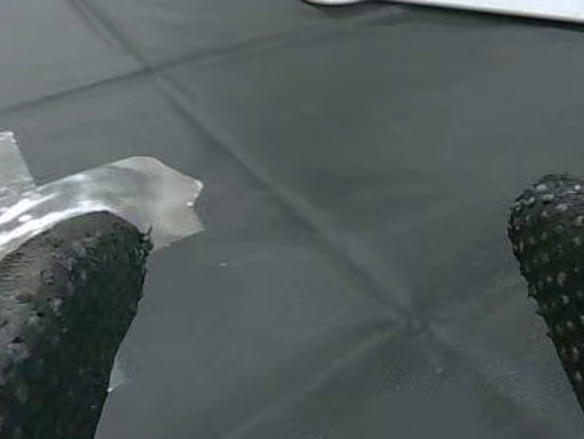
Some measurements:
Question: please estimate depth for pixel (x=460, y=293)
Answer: 17.8 cm.

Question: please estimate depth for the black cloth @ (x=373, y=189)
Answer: 21.1 cm.

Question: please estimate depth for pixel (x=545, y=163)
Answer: 22.3 cm.

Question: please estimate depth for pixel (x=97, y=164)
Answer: 22.4 cm.

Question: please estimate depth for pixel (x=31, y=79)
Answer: 27.5 cm.

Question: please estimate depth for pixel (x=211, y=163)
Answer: 22.4 cm.

